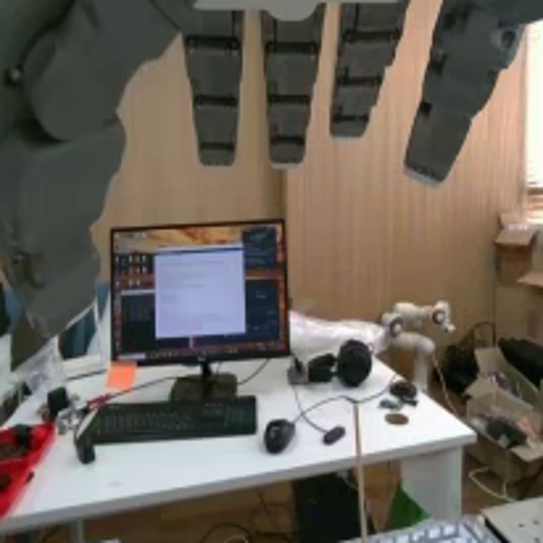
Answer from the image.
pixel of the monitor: (199, 291)
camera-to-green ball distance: Not found
